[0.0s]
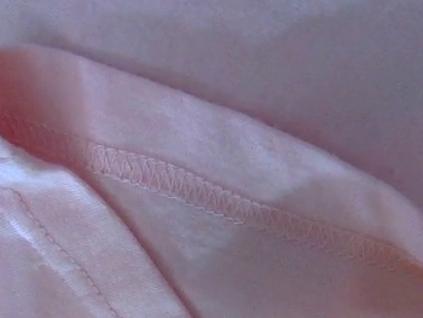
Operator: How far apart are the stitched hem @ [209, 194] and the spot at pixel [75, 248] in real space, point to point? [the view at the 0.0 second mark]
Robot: Roughly 3.7 centimetres.
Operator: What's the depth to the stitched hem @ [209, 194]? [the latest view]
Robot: Depth: 10.5 centimetres.
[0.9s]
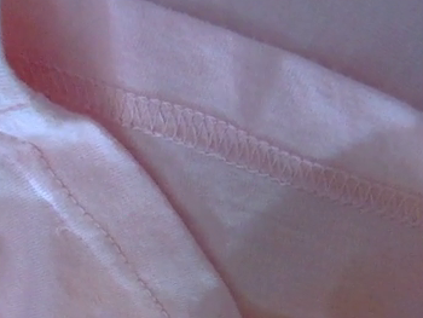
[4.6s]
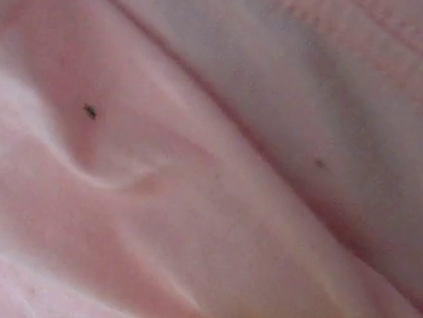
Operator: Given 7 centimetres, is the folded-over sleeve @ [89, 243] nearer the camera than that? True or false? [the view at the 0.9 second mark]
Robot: False.
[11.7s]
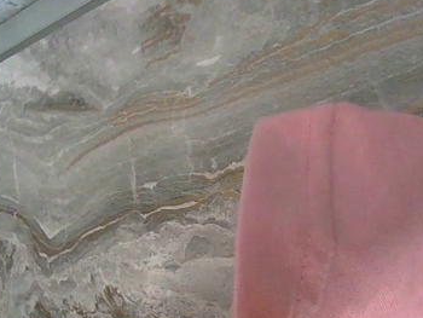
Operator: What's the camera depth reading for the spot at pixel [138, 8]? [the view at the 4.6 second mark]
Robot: About 9.4 centimetres.
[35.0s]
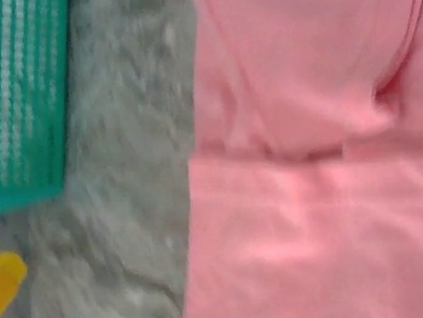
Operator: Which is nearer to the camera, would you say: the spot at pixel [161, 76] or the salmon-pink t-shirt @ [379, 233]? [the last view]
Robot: The salmon-pink t-shirt @ [379, 233].
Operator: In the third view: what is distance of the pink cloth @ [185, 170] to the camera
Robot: Its depth is about 9.2 centimetres.
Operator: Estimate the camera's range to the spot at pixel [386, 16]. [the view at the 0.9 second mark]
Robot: Roughly 8.0 centimetres.
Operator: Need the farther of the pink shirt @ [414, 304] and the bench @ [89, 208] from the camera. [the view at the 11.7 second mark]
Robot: The bench, I'd say.
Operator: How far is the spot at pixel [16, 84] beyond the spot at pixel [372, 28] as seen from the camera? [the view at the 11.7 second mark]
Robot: My estimate is 13.5 centimetres.
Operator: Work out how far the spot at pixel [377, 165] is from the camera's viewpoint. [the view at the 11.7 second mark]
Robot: Around 16.5 centimetres.
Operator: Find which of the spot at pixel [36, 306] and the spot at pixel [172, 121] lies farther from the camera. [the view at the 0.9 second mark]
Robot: It would be the spot at pixel [36, 306].
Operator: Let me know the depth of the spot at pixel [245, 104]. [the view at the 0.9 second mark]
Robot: The camera is 9.0 centimetres from the spot at pixel [245, 104].
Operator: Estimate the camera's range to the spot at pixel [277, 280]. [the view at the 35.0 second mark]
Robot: 28.6 centimetres from the camera.
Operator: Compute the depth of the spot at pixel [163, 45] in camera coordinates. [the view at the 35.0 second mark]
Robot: Depth: 40.4 centimetres.
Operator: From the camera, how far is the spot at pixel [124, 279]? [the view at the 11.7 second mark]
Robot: It's about 25.8 centimetres away.
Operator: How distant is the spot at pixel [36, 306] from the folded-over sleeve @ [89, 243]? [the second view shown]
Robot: Just about 2.5 centimetres.
